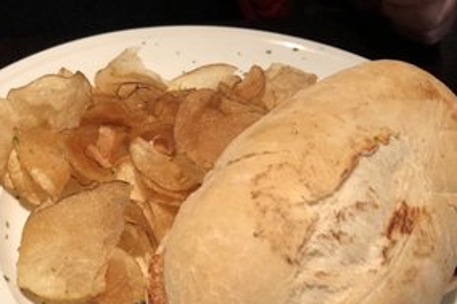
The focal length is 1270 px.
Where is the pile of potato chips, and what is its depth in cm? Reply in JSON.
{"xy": [111, 166], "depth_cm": 60.7}
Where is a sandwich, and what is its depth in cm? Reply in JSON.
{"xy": [321, 238], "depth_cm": 48.4}
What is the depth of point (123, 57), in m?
0.66
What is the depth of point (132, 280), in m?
0.56
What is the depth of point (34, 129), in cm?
60.6
